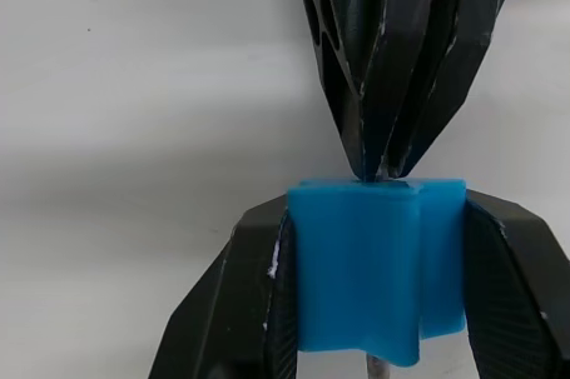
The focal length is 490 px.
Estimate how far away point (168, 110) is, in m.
0.104
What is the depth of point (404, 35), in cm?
7.2
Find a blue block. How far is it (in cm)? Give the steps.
Pixel: (380, 244)
Endpoints: (377, 183), (377, 355)
Span in the image = 355 - 183 = 172 px
True span ≈ 2.9 cm
Distance = focal length * true span / span in the image = 490 * 2.9 / 172 = 8.3 cm
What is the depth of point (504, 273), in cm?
7.0
